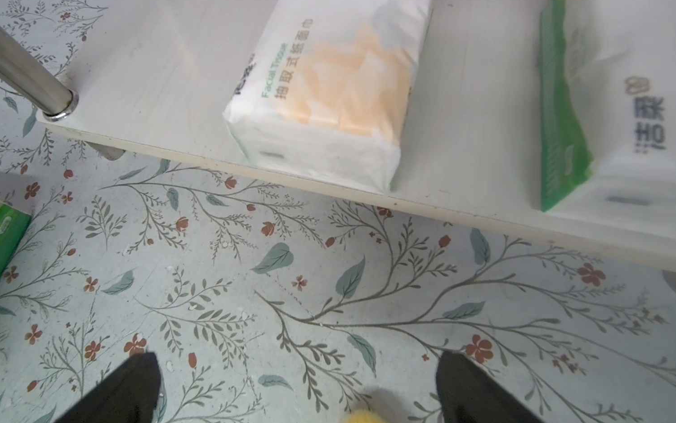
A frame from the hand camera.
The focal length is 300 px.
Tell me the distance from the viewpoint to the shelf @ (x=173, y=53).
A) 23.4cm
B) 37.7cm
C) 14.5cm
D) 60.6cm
A
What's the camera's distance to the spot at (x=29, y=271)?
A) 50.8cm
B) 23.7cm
B
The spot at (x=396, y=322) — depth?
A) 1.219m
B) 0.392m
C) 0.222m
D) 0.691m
C
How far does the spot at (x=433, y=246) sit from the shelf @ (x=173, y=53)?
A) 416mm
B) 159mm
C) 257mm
C
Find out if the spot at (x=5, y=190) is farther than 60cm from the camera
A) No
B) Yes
A
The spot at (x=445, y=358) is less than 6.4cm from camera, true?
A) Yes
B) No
B
